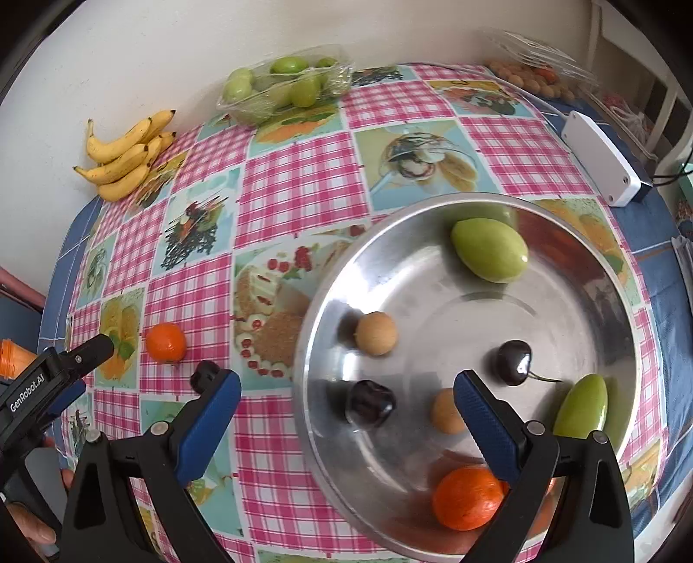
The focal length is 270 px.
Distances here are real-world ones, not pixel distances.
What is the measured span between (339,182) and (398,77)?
0.781 feet

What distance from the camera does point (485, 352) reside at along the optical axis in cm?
15.0

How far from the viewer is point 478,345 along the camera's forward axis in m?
0.15

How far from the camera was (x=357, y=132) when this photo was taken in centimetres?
23.9

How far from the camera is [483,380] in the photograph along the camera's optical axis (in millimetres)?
145

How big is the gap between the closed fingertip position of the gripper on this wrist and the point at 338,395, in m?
0.03

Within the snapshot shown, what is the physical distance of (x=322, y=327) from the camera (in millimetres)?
149

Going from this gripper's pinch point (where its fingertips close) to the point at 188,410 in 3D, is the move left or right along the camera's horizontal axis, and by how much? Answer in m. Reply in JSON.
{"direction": "left", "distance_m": 0.055}

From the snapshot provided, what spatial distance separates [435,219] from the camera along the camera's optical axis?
160 millimetres

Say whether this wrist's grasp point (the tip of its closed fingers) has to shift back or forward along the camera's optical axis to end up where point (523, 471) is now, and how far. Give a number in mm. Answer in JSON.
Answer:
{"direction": "back", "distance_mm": 83}

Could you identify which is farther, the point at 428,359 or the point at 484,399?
the point at 428,359

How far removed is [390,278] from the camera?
0.567 feet

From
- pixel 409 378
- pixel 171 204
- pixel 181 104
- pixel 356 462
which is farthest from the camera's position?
pixel 181 104

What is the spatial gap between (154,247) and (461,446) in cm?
35.4

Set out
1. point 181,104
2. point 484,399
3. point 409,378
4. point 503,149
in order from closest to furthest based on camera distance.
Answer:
point 484,399 < point 409,378 < point 503,149 < point 181,104

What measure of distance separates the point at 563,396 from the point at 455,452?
0.280 feet

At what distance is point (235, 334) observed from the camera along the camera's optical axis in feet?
0.62

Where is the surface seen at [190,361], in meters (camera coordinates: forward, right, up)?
(0.191, -0.129, -0.054)

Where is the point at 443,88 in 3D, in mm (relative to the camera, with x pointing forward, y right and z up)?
(253, 130, 277)

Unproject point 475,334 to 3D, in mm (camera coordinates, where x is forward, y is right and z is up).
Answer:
(155, 84, -24)

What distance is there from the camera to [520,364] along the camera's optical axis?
0.12 metres

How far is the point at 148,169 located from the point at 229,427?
16.88 inches

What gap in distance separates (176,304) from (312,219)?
0.15m

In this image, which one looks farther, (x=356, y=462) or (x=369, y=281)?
(x=369, y=281)

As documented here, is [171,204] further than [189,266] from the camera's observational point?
Yes

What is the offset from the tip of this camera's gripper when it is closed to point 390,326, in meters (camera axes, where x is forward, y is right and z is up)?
(0.022, 0.025, 0.020)

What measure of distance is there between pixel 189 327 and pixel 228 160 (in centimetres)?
20.6
